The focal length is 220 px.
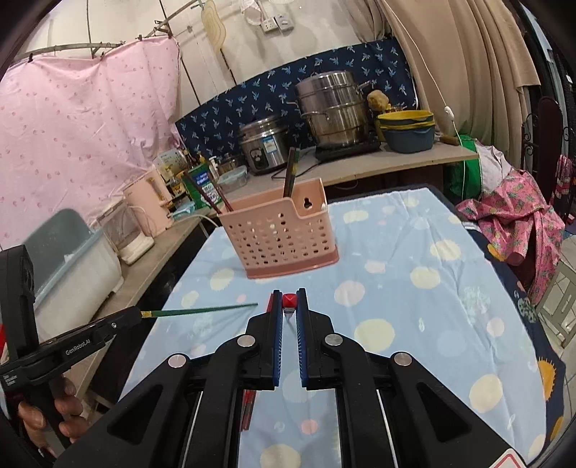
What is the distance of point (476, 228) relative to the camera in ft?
1.079

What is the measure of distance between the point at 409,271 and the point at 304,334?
0.962 ft

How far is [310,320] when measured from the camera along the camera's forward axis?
92 mm

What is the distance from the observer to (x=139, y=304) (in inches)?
20.72

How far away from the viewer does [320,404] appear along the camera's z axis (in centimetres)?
20.3

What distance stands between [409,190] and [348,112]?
43.7 centimetres

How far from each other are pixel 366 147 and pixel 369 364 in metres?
0.900

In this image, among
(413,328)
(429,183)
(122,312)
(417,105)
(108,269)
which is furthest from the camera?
(417,105)

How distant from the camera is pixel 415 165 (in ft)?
2.015

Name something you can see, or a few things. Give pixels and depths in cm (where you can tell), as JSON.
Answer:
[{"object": "red chopstick", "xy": [289, 301]}, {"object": "light blue spotted cloth", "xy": [414, 288], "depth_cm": 28.5}]

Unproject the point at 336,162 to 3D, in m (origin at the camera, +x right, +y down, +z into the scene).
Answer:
(0.184, -0.315, 0.837)

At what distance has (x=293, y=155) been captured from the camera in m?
0.298

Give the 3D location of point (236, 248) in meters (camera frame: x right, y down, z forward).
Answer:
(-0.098, 0.013, 0.408)

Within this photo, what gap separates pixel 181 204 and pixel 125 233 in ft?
1.083

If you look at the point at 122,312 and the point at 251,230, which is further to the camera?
the point at 251,230

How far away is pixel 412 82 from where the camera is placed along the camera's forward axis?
0.783 meters

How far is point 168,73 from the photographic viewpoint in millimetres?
947

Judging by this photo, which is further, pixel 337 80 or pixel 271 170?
pixel 271 170
